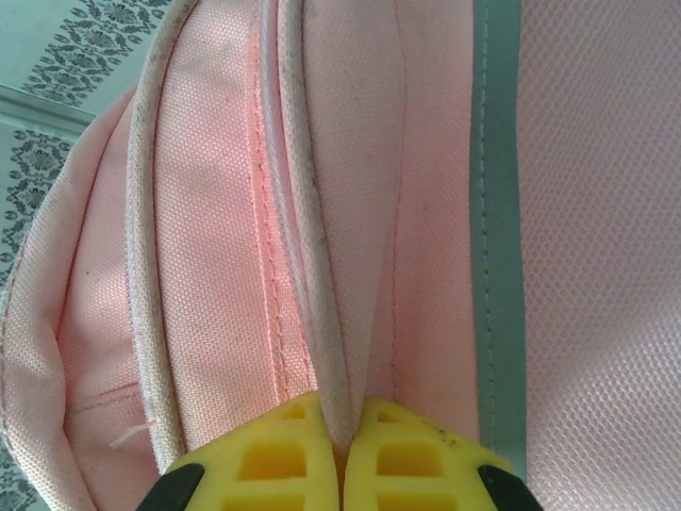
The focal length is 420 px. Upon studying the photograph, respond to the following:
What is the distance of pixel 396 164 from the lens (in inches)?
3.63

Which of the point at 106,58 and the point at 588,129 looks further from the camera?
the point at 106,58

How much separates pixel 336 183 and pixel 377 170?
0.012m

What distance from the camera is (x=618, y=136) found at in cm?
9.3

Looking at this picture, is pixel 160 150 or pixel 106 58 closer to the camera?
pixel 160 150

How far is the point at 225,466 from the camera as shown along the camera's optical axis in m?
0.063

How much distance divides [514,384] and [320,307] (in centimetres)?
4.8

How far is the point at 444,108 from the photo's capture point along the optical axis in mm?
94

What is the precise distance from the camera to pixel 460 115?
0.307 feet

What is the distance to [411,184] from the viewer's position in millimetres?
96

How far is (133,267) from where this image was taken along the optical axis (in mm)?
99

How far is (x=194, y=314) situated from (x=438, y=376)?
59 mm

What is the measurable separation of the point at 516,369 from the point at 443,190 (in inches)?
1.70

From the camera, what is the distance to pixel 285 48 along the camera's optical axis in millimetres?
76

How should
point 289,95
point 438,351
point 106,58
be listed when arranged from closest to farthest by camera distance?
1. point 289,95
2. point 438,351
3. point 106,58

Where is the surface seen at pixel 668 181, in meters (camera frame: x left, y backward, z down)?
(-0.072, -0.091, -0.017)

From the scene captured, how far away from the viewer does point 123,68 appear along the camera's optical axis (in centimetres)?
51.1

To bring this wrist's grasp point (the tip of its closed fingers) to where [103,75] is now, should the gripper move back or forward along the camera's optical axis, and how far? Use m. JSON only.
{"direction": "forward", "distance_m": 0.432}

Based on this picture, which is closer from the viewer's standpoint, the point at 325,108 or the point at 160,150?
the point at 325,108

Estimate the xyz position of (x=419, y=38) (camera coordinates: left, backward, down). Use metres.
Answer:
(-0.018, -0.094, -0.050)

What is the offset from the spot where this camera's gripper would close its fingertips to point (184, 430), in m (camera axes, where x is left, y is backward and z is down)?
(0.038, -0.005, 0.005)

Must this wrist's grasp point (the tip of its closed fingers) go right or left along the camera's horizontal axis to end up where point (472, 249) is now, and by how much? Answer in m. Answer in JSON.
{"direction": "right", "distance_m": 0.029}

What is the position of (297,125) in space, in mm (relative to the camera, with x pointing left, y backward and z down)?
(8, -76, -25)

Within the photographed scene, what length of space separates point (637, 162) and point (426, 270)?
53 mm

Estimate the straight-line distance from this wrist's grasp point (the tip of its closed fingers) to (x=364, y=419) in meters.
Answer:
0.017

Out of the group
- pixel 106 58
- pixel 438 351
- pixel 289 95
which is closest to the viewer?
pixel 289 95

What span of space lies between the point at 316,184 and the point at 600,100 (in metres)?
0.068
